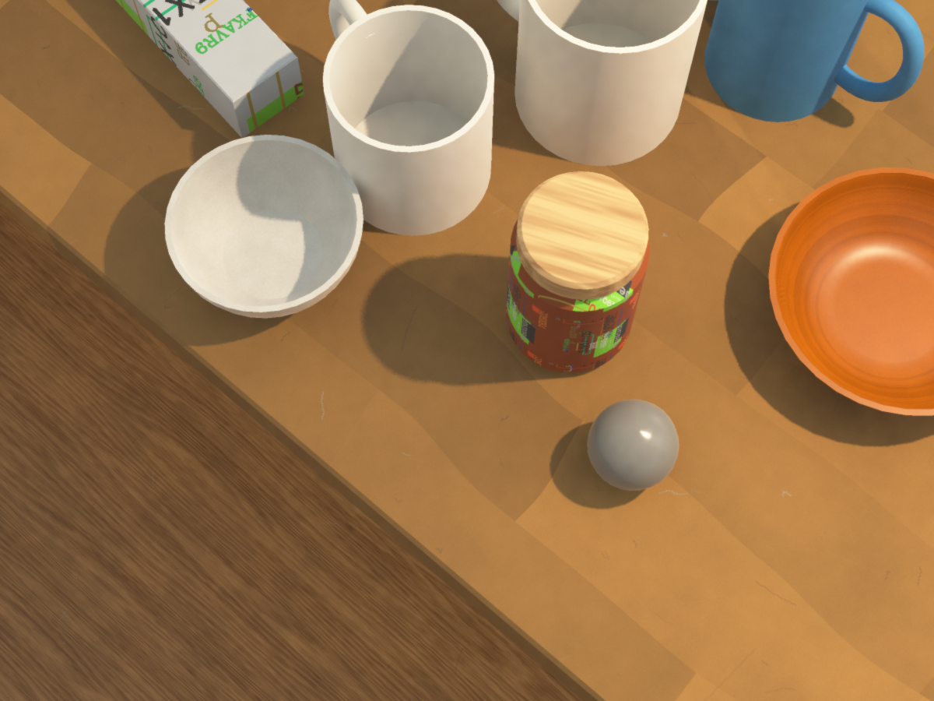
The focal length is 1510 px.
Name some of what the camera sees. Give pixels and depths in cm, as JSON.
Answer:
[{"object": "mug", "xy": [801, 54], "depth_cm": 74.2}, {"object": "jar", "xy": [576, 271], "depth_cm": 65.6}]

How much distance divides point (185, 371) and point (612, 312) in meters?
1.016

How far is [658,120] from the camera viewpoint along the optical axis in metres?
0.766

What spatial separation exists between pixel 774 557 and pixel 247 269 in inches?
11.61

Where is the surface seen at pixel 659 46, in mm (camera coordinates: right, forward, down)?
(89, 695, -140)

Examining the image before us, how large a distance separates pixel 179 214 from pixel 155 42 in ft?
0.413

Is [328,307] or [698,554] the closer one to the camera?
[698,554]

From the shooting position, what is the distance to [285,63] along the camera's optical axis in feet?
2.529

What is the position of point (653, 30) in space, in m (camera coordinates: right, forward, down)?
(0.099, 0.805, -0.170)

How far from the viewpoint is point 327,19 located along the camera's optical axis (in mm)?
824

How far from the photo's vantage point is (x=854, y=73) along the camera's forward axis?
2.549 feet

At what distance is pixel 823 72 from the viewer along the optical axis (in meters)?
0.761

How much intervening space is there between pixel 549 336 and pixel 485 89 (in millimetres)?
128

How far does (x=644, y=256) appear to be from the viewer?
0.678m

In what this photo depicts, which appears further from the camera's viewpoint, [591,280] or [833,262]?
[833,262]

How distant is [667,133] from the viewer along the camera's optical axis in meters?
0.794

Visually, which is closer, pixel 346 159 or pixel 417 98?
pixel 346 159

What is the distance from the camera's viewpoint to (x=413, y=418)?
0.738 m
